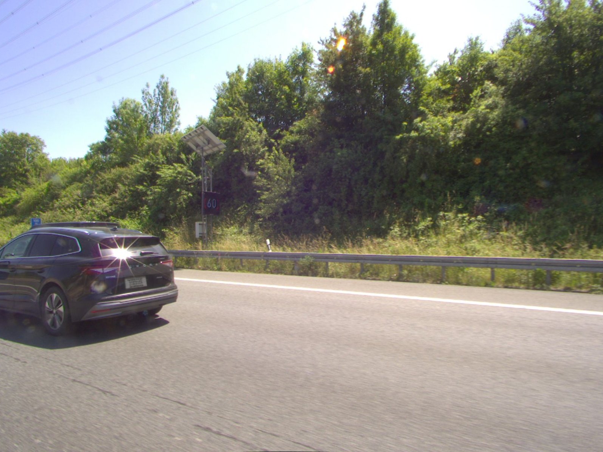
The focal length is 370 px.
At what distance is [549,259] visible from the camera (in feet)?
35.9

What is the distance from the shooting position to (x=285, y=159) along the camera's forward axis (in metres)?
19.0

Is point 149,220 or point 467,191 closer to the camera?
point 467,191

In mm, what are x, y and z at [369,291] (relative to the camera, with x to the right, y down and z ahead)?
(1788, 1671, 9835)

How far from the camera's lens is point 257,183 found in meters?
22.2

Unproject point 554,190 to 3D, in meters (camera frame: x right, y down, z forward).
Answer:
(10.34, -1.40, 15.65)

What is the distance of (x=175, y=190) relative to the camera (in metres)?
24.0

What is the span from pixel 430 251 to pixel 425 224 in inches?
65.2

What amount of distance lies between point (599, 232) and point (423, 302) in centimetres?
941

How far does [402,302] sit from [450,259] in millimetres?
4107

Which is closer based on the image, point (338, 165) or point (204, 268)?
point (204, 268)

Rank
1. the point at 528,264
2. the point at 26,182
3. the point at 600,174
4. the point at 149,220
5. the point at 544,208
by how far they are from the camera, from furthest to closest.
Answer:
the point at 26,182 > the point at 149,220 > the point at 600,174 > the point at 544,208 > the point at 528,264

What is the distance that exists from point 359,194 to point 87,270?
14619 millimetres

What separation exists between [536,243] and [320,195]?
954 cm

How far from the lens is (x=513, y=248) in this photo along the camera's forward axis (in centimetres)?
1324

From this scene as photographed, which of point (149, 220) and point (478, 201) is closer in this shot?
point (478, 201)

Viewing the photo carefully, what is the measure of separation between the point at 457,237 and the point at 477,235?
0.86 m

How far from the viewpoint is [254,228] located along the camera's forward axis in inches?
802

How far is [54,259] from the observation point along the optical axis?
220 inches

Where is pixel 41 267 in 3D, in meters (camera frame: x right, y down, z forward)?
(-3.99, 0.62, 5.50)

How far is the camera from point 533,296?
9.23 meters

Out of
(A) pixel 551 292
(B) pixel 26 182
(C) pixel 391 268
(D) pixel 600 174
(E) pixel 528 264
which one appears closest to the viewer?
(A) pixel 551 292

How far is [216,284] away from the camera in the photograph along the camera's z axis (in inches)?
438
